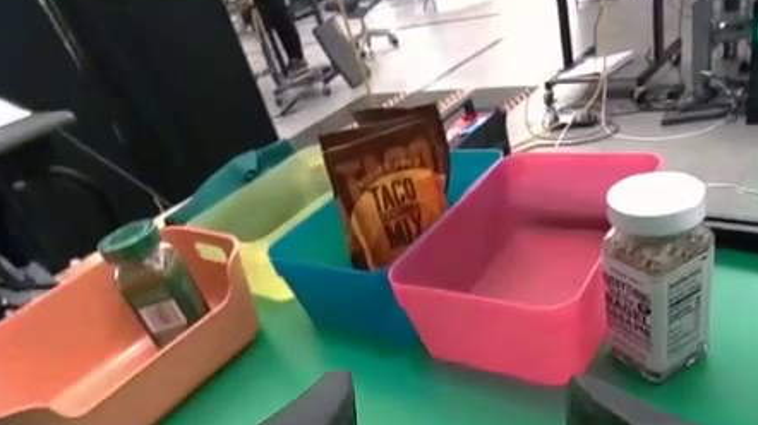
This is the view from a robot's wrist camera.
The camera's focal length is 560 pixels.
Based on the photo, the length of the white-lidded jar at (x=659, y=273) is estimated at 4.4 inches.
Of the pair the white-lidded jar at (x=659, y=273) and the dark green jar at (x=153, y=280), the one farther out is the dark green jar.
The empty pink tray has a depth from the camera of 16.9 inches.
